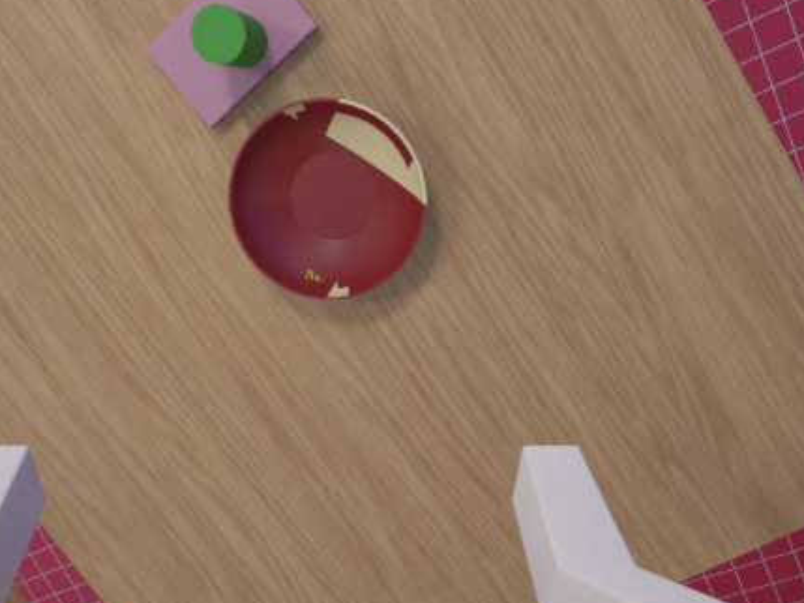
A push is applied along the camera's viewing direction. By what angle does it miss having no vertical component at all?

75°

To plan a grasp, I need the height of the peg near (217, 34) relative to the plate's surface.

36 mm

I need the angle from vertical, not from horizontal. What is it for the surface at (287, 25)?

90°

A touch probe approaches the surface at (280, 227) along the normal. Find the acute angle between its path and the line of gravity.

34°

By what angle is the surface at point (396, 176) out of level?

37°

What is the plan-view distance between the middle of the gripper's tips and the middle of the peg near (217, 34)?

110 mm

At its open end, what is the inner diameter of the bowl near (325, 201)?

83 mm

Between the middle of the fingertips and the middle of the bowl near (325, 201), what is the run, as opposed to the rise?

35 mm

